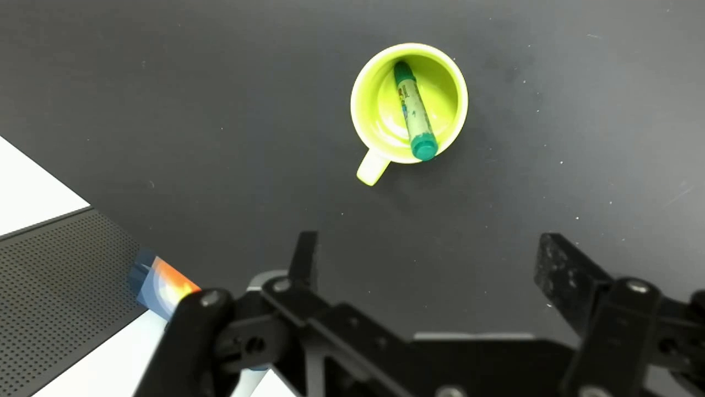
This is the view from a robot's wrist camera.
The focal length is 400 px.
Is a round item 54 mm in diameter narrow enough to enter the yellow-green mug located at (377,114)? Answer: Yes
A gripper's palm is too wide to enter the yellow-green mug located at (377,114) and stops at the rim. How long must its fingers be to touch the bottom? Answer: 92 mm
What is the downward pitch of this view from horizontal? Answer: 70 deg
